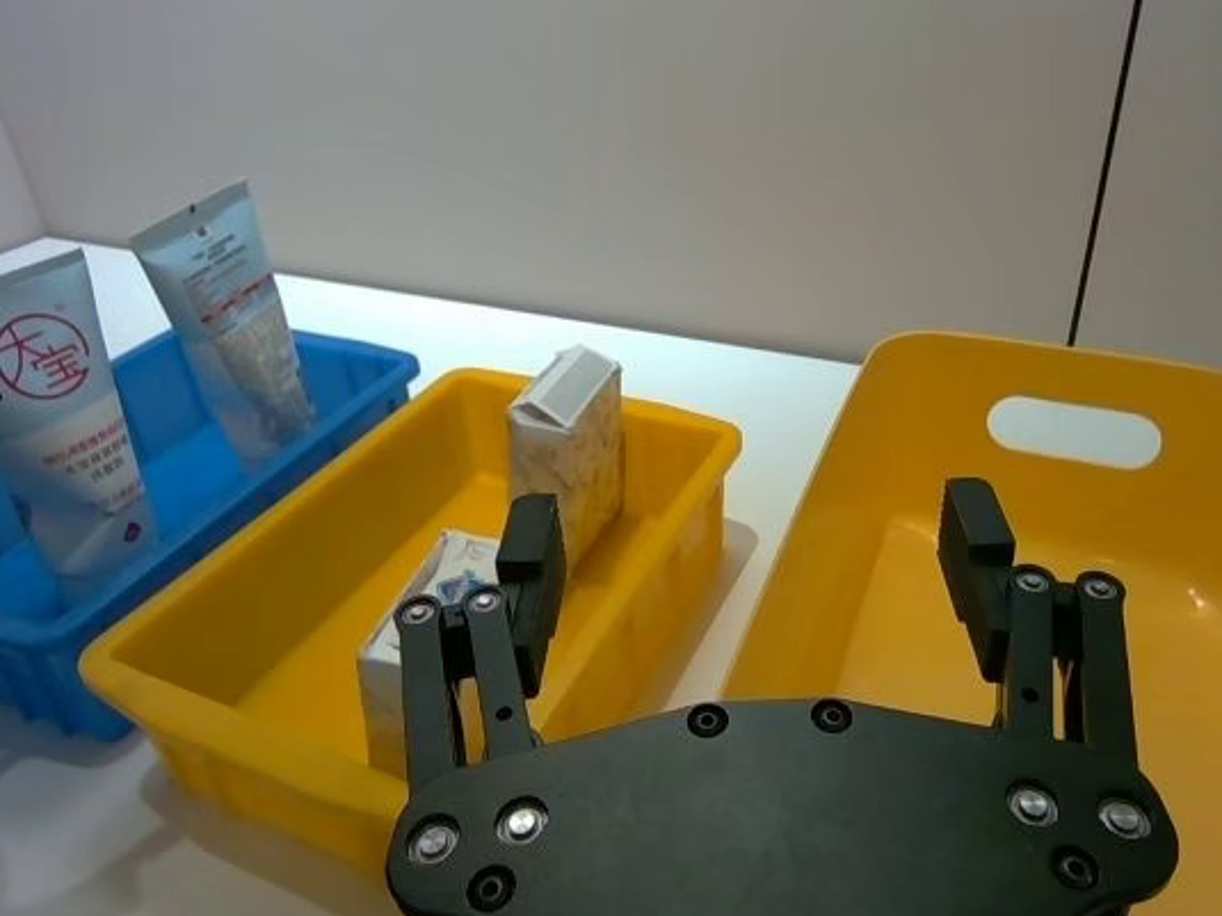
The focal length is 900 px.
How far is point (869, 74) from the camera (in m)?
0.554
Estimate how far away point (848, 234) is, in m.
0.614
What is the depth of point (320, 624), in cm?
42.8
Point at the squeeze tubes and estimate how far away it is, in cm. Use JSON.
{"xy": [222, 300], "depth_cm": 45.4}
